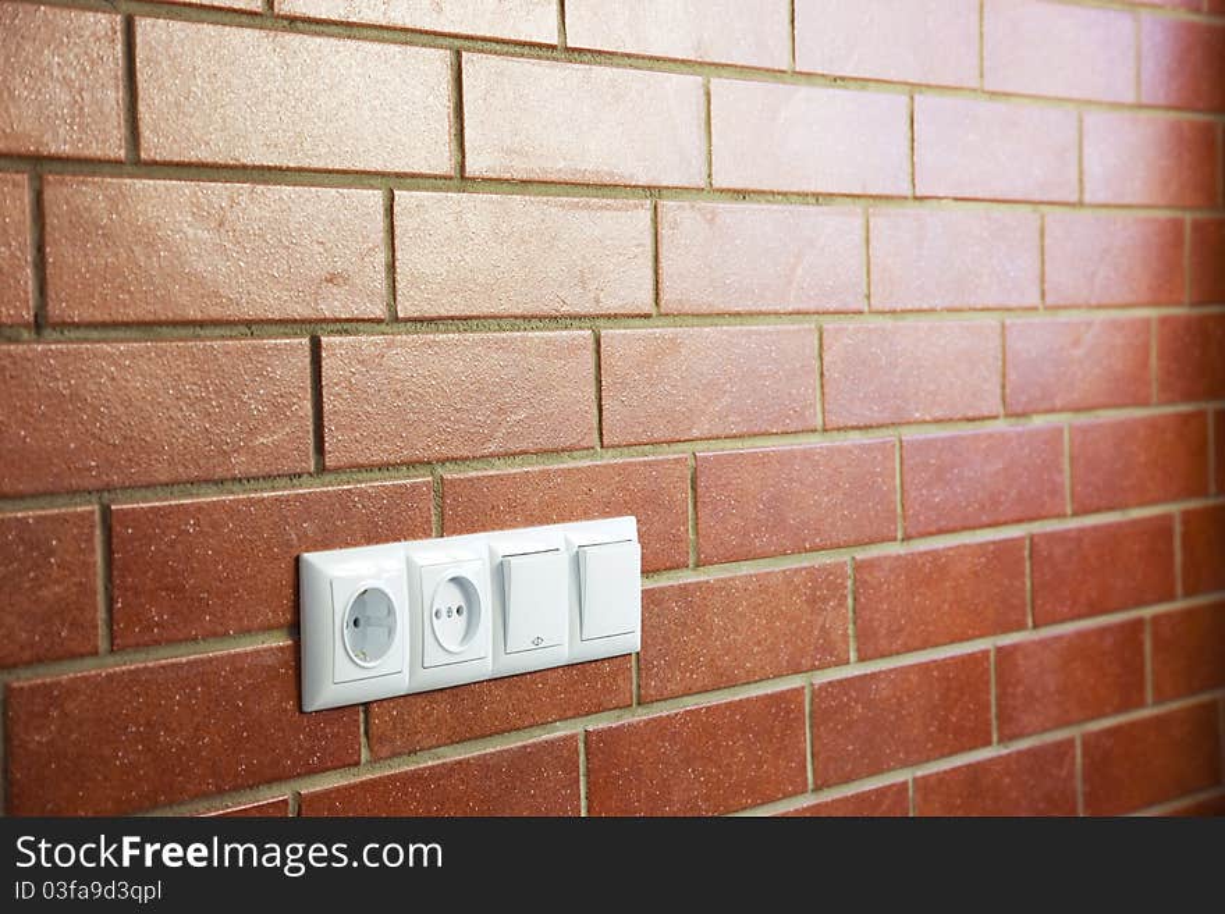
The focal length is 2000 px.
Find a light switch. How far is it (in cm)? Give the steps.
Pixel: (535, 600)
Edge pixels: (532, 650), (538, 552)
Size in the image = √((538 − 532)² + (650 − 552)²) = 98 px
True size ≈ 5.5 cm
Depth = focal length × true size ÷ size in the image = 2000 × 5.5 ÷ 98 = 112.2 cm
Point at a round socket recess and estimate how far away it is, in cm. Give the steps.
Pixel: (369, 626)
Edge pixels: (365, 665), (375, 587)
Size in the image = √((375 − 365)² + (665 − 587)²) = 79 px
True size ≈ 4.2 cm
Depth = focal length × true size ÷ size in the image = 2000 × 4.2 ÷ 79 = 106.3 cm
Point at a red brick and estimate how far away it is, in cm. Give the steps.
Pixel: (208, 251)
Edge pixels: (46, 248), (380, 256)
Size in the image = √((380 − 46)² + (256 − 248)²) = 334 px
True size ≈ 17.2 cm
Depth = focal length × true size ÷ size in the image = 2000 × 17.2 ÷ 334 = 103.0 cm
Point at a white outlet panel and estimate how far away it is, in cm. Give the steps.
Pixel: (465, 610)
Edge pixels: (304, 637), (641, 576)
Size in the image = √((641 − 304)² + (637 − 576)²) = 342 px
True size ≈ 18.9 cm
Depth = focal length × true size ÷ size in the image = 2000 × 18.9 ÷ 342 = 110.5 cm
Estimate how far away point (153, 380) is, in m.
1.01
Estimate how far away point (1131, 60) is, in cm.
142.0
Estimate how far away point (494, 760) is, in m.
1.13
